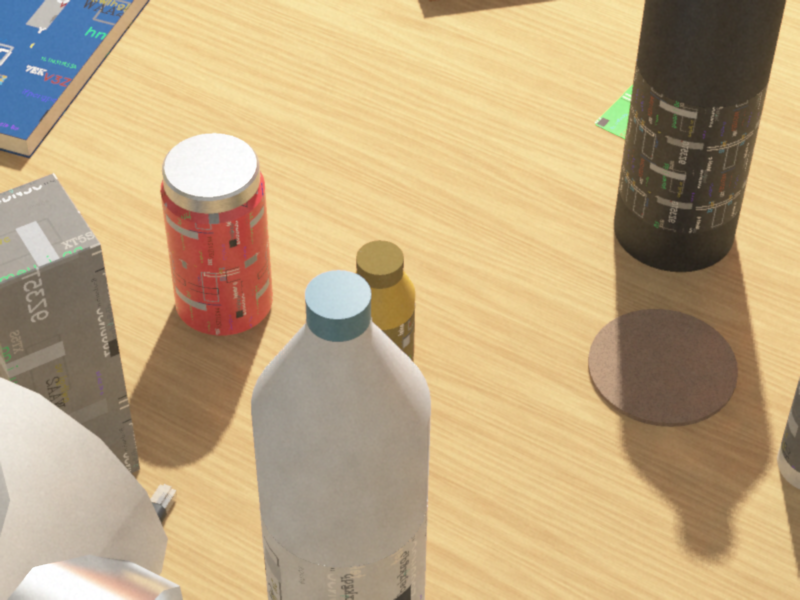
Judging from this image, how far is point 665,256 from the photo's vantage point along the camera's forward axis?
1205mm

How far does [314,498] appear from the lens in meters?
0.82

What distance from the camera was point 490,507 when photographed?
107.7 centimetres

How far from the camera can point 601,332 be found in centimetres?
117.1

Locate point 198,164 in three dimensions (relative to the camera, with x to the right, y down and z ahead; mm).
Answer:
(-128, -86, 1092)

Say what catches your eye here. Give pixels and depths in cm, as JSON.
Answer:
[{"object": "box", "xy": [61, 314], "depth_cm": 96.1}, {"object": "coaster", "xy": [662, 367], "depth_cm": 115.0}]

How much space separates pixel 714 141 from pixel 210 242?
33.5 centimetres

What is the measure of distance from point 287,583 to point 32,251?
22.9 centimetres

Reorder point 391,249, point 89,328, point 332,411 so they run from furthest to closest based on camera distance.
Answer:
point 391,249, point 89,328, point 332,411

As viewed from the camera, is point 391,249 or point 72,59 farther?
point 72,59

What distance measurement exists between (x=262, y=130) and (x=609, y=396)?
0.36 metres

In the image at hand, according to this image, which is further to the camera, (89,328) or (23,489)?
(89,328)

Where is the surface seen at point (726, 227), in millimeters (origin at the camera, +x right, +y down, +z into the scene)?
(228, -51, 1196)

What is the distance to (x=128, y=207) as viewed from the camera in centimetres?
125.4

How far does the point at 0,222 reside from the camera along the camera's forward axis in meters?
0.95

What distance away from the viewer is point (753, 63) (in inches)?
42.55

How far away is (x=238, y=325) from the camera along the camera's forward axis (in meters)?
1.16

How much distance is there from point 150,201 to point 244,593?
34.8cm
